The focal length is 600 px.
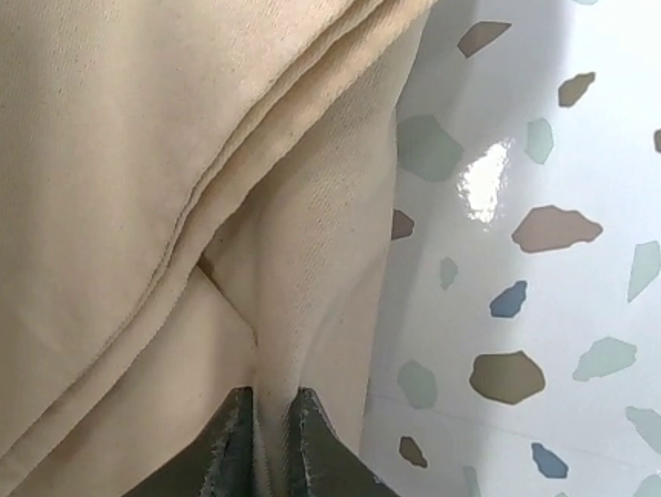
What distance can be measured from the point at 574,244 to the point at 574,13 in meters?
0.058

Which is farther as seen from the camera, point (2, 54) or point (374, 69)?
point (2, 54)

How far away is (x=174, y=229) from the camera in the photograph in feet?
0.486

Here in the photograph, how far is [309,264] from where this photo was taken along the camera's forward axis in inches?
5.42

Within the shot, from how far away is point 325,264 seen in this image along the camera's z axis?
0.139 meters

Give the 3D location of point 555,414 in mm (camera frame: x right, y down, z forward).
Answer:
(59, 44, 155)

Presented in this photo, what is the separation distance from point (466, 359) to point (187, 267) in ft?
0.260

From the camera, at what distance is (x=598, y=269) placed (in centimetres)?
15.2

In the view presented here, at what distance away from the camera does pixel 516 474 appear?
0.158 meters

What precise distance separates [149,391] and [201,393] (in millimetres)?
17

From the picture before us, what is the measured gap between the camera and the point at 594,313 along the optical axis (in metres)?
0.152

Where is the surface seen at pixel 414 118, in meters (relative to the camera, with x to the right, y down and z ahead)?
(0.023, -0.036, 0.171)

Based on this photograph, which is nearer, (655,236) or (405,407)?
(655,236)

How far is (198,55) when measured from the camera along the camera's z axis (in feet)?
0.452

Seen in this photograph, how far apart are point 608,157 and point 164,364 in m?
0.130

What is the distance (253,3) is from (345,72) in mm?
24

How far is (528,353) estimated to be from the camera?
0.158 metres

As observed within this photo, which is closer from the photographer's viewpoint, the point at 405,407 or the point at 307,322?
the point at 307,322

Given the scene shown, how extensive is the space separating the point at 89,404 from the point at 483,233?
0.395ft

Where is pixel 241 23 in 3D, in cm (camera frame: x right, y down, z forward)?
(-1.9, -4.8, 13.1)

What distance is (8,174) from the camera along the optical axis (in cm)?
16.1
